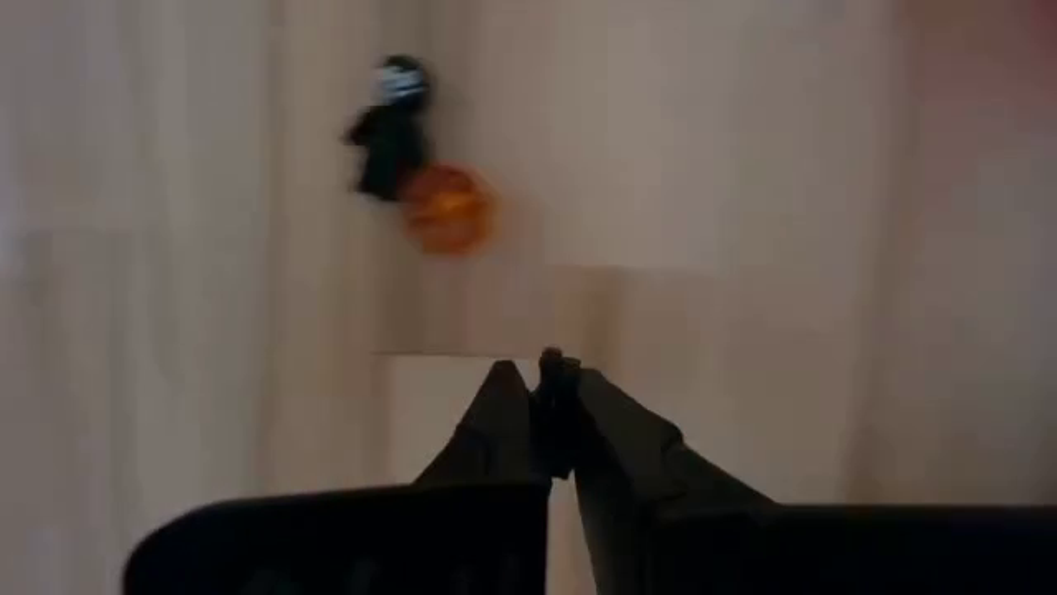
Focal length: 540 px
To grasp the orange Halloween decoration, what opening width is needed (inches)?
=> 0.9 inches
